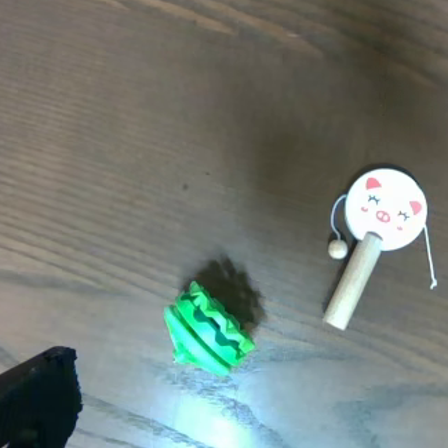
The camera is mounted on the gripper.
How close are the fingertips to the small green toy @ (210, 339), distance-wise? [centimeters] Something like 14.2 cm.
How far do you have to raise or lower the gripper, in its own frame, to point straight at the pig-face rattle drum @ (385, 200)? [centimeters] Move the gripper 4.1 cm down.
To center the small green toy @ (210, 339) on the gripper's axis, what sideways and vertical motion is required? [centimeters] The gripper should go 3.8 cm to the left and 8.6 cm down.
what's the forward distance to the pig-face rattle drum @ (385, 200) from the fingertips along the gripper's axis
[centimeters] Looks like 18.0 cm.
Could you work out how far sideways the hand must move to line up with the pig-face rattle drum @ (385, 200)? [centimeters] 6.1 cm to the right, more or less.
